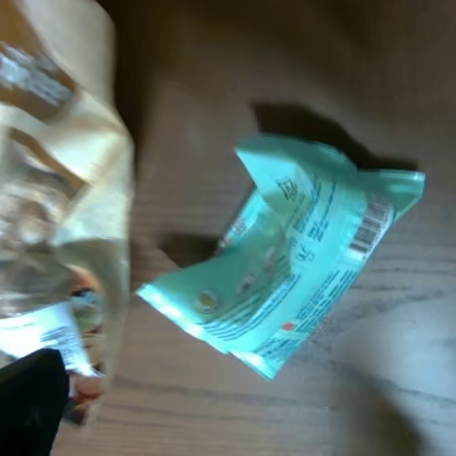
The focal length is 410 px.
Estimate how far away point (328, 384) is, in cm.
23.8
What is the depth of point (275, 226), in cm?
18.0
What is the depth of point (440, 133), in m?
0.185
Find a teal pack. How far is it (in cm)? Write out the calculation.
Pixel: (250, 299)
Opposite edges: (211, 343), (341, 153)
Apparent span = √((341 - 211)² + (343 - 153)²) = 230 px
True span ≈ 10.4 cm
Distance from the camera = focal length × true span / apparent span = 410 × 10.4 / 230 = 18.5 cm
